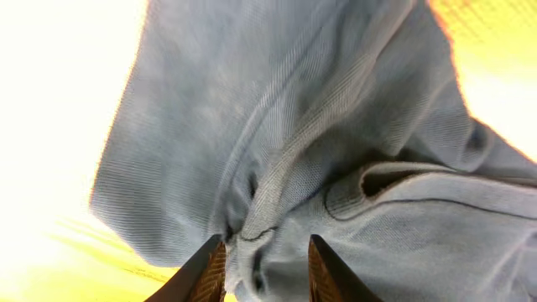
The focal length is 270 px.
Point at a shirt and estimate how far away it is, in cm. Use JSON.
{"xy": [277, 168], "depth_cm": 15.5}
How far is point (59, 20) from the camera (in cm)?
12.2
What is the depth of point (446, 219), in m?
0.19
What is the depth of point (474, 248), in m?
0.20
